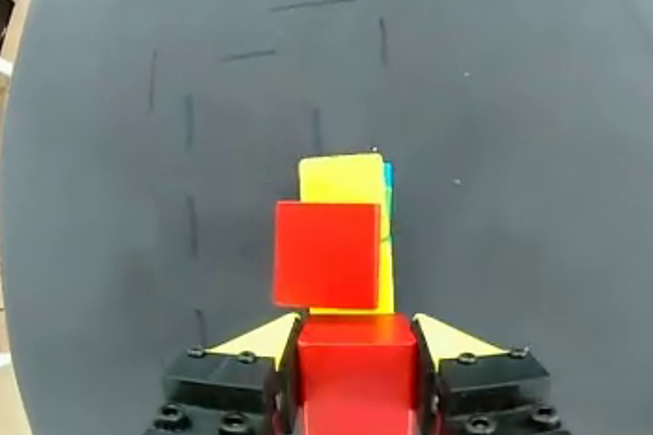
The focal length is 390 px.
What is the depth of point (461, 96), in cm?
23.4
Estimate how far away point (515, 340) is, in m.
0.210
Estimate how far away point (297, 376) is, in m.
0.090
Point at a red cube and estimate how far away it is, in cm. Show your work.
Position in the image: (327, 241)
Endpoints: (275, 254), (380, 257)
Apparent span = √((380 − 275)² + (257 − 254)²) = 105 px
Physical span ≈ 2.9 cm
Distance = focal length × physical span ÷ apparent span = 390 × 2.9 ÷ 105 = 10.8 cm
